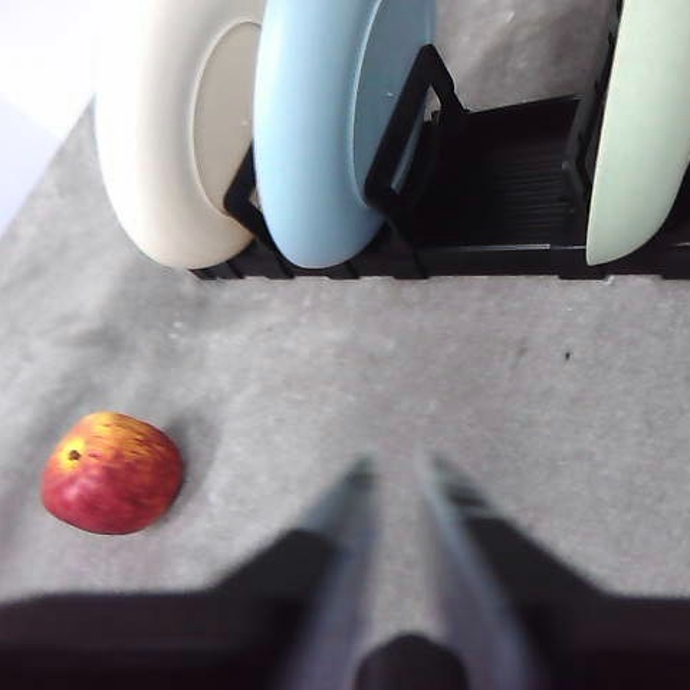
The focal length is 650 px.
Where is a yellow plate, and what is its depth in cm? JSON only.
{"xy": [160, 130], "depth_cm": 34.5}
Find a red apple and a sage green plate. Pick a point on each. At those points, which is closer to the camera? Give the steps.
Red apple: at (112, 472), depth: about 37.4 cm
Sage green plate: at (656, 115), depth: about 19.3 cm
Comparison: 19.3 < 37.4
Answer: sage green plate
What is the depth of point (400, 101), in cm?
35.6
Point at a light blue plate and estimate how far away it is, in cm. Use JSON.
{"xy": [318, 130], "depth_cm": 27.5}
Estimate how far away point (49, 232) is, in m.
0.730
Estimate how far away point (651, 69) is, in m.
0.183
